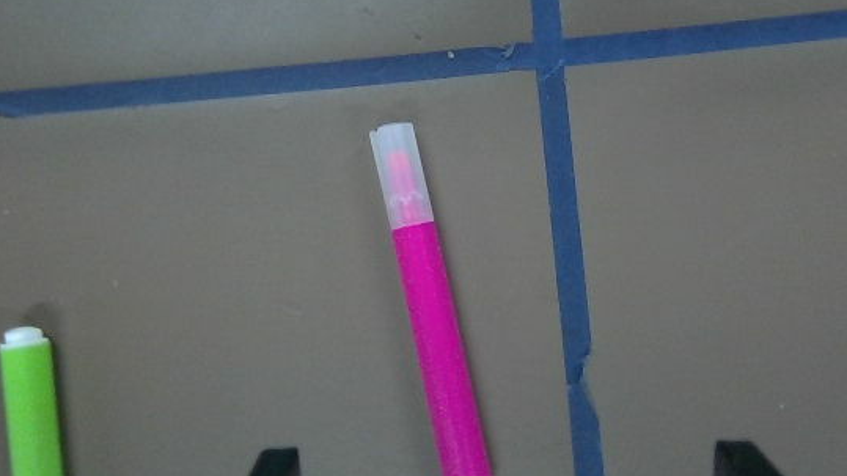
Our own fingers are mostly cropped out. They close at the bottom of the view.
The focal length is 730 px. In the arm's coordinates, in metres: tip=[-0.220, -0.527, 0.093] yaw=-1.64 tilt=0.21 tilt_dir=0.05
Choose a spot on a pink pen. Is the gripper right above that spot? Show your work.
Pink pen: at (451, 401)
Spot straight below the gripper: (492, 398)
Error right in the picture: about -0.014 m
Error up in the picture: about 0.001 m
Picture right, in the arm's axes = (cos(yaw), sin(yaw)) = (cos(-1.64), sin(-1.64)) = (-0.069, -0.998)
Picture up, in the arm's axes = (-sin(yaw), cos(yaw)) = (0.998, -0.069)
Move = error right * picture right + error up * picture up = -0.014 * (-0.069, -0.998) + 0.001 * (0.998, -0.069) = (0.002, 0.014) m
Target = tip + move = (-0.220, -0.527) + (0.002, 0.014) = (-0.218, -0.513) m
Distance to move = sqrt(0.002^2 + 0.014^2) = 0.014 m
Lined up (within 0.02 m)? 0.014 < 0.02, so yes
